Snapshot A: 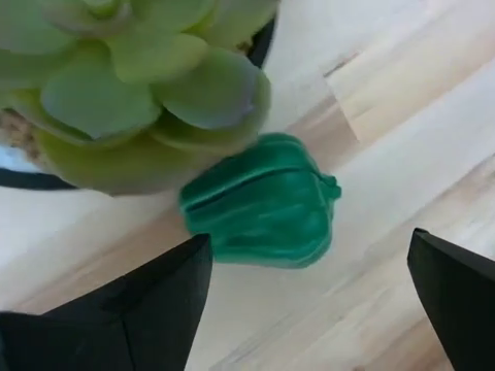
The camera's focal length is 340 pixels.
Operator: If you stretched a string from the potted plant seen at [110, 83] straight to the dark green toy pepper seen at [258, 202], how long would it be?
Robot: 6.2 cm.
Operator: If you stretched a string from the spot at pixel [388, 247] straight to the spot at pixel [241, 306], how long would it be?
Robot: 7.8 cm.
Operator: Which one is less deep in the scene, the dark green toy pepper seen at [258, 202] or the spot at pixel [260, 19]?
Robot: The spot at pixel [260, 19].
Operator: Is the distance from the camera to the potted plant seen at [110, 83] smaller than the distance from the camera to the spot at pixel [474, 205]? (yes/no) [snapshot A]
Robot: Yes.
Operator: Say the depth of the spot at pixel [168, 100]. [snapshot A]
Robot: 6.5 cm.
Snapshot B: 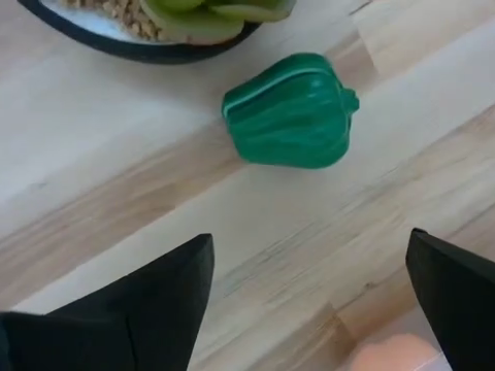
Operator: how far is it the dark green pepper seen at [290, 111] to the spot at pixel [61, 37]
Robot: 10.8 cm.
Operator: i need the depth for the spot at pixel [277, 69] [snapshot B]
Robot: 13.5 cm.
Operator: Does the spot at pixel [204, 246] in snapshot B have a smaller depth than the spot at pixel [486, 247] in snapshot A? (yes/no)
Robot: Yes.
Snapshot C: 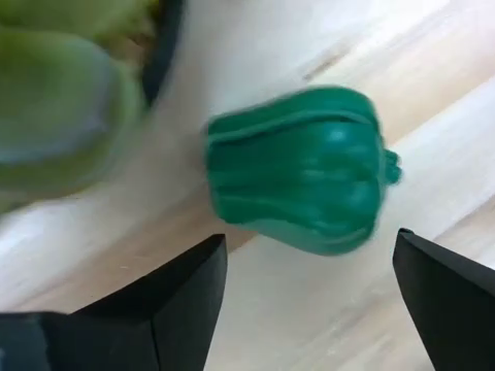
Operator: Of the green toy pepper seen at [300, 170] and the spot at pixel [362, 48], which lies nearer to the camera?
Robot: The green toy pepper seen at [300, 170].
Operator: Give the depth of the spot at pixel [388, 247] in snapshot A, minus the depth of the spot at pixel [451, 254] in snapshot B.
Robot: 8.2 cm.
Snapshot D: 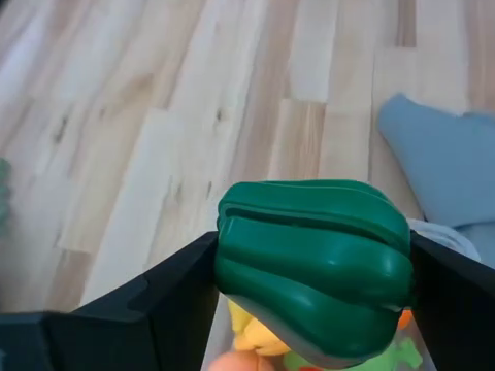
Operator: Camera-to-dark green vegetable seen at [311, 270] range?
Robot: 7.6 cm.
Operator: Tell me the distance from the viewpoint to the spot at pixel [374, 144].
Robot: 29.9 cm.
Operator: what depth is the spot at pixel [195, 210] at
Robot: 29.6 cm.
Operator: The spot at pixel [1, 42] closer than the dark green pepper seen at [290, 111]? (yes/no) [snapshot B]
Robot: No.
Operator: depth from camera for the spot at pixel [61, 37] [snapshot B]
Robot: 15.6 cm.
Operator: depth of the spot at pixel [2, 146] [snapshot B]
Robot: 16.0 cm.
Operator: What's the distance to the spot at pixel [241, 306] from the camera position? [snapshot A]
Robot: 15.2 cm.
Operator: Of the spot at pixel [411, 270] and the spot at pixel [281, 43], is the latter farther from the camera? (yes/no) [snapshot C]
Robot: Yes.
